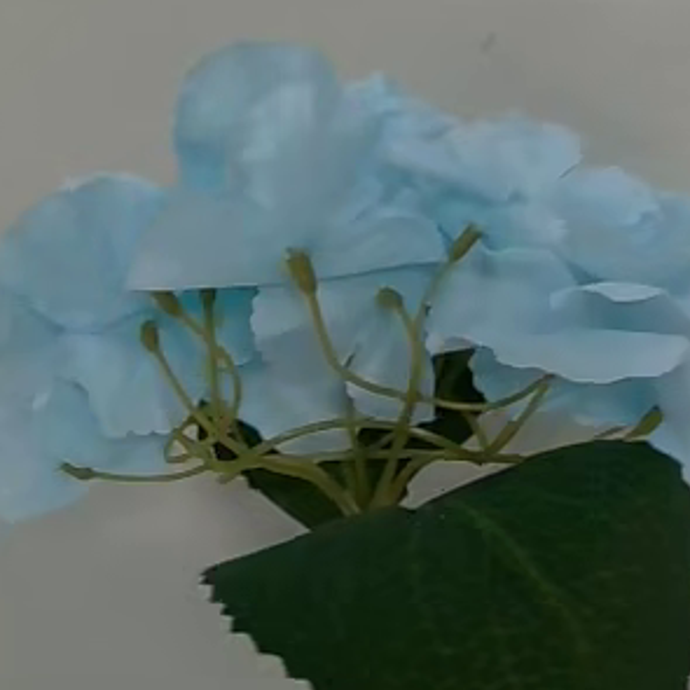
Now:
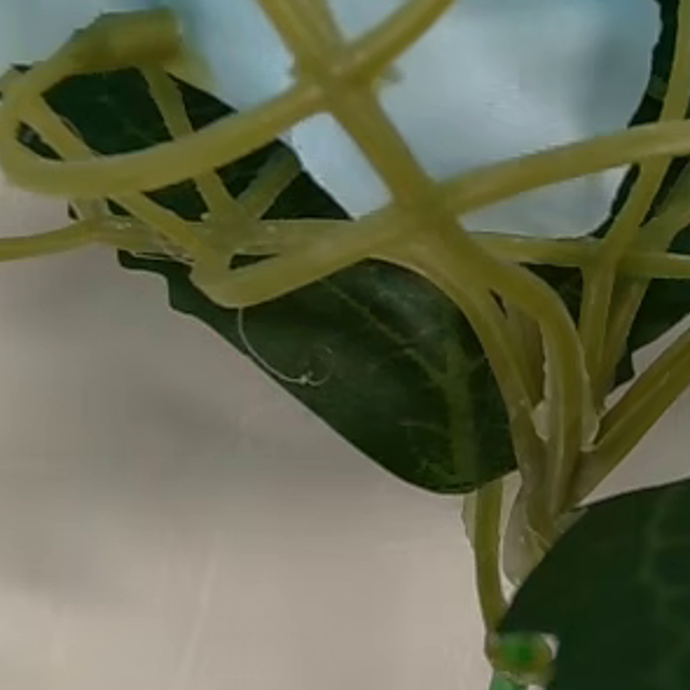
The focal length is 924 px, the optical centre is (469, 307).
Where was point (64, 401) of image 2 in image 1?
[253, 535]
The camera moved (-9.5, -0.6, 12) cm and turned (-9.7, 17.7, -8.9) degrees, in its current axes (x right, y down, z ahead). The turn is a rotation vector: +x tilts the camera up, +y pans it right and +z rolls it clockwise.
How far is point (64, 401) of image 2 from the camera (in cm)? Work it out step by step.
Match in image 1: (253, 535)
Lens distortion: small
Without the rotation = (253, 535) rotated by (9.7, -17.7, 8.9) degrees = (-98, 330)
Shift in x = -98 - 64 = -162 px
Pixels from centre = -98 - 469 = -567 px
Depth = (focal length × move right - pixels from centre × move ahead) / shift = (924 × (-9.5) - (-567) × 12) / (-162) = (-8778 - (-6804)) / (-162) = -1974 / (-162) = 12.2 cm
